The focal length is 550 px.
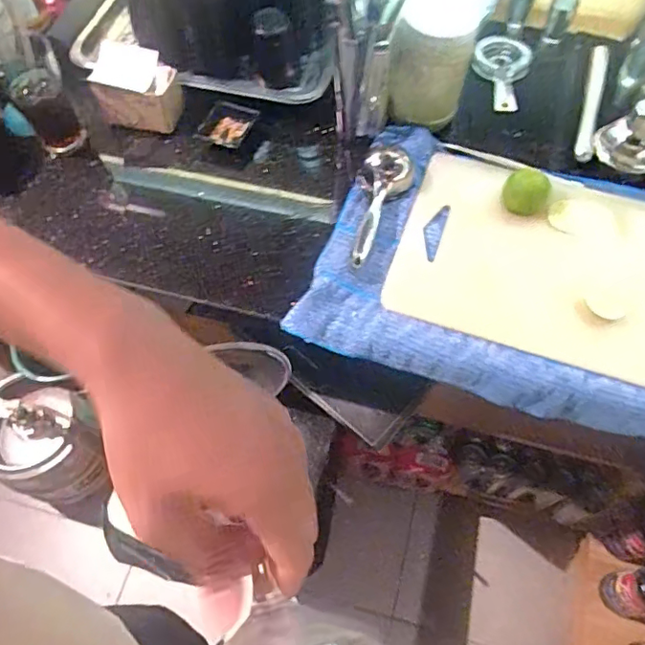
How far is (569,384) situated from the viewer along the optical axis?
59.1cm

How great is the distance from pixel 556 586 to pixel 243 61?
1217mm

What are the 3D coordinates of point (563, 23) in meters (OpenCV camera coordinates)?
(0.339, -0.422, 0.778)

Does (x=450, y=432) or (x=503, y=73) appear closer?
(x=503, y=73)

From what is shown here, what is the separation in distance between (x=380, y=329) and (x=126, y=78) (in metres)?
0.48

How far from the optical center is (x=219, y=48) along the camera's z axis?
77.3 cm

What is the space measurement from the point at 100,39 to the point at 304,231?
485 millimetres

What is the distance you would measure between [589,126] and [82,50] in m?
0.72

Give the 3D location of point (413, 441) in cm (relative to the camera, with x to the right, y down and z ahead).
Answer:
(18.0, 23.5, 108.7)

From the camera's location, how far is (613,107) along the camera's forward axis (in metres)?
0.76

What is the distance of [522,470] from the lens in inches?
43.35

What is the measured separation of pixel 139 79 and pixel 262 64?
0.569ft

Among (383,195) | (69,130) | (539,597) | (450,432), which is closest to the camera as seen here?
(383,195)

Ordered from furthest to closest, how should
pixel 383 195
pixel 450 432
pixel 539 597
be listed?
pixel 539 597 → pixel 450 432 → pixel 383 195

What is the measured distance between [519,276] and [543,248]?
0.05 metres

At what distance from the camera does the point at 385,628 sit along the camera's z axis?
1.16m

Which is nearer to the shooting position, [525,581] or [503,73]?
[503,73]

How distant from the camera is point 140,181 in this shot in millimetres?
1074

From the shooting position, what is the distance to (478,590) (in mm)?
1267

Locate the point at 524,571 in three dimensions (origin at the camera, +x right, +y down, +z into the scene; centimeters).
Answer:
(46.1, 56.8, 125.7)

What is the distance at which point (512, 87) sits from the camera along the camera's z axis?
0.79 m

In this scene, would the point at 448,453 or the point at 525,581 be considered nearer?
the point at 448,453

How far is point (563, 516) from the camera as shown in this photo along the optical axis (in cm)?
115.3
